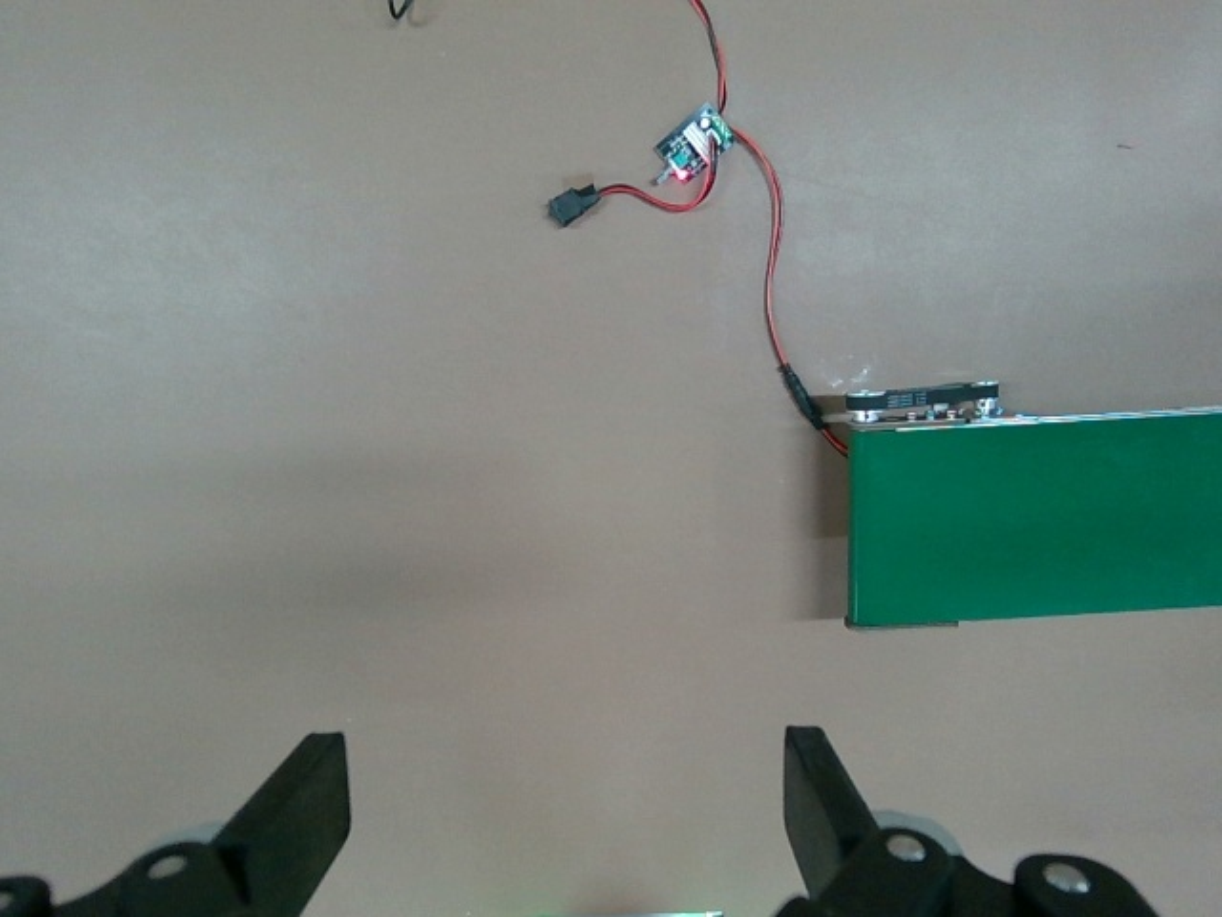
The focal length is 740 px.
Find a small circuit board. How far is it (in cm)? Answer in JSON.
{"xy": [701, 138], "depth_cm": 54.2}
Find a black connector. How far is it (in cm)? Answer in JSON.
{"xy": [566, 209], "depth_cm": 54.9}
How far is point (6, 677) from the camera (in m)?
0.636
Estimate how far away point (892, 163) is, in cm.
55.6
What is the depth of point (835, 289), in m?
0.575
